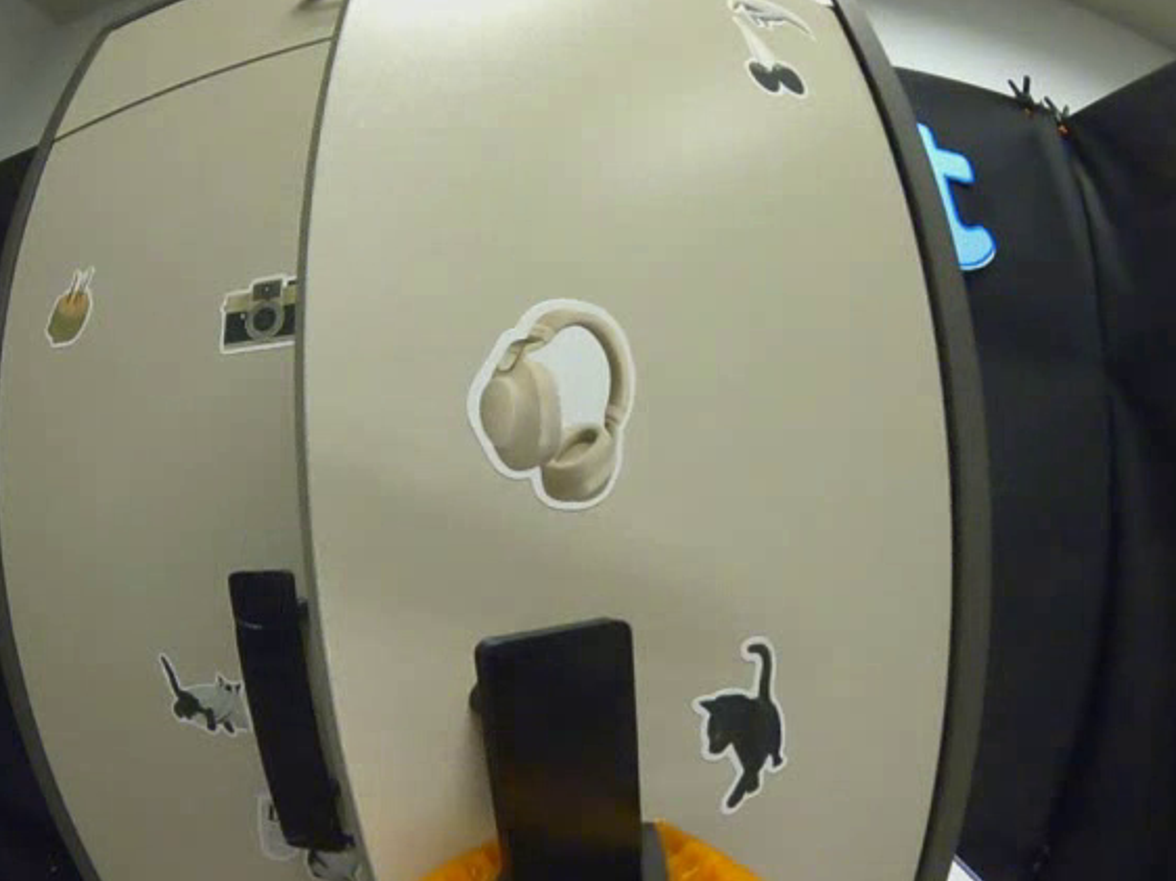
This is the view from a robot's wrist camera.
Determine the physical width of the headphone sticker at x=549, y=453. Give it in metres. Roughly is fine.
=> Roughly 0.03 meters.
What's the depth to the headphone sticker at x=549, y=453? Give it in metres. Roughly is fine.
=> Roughly 0.13 meters.
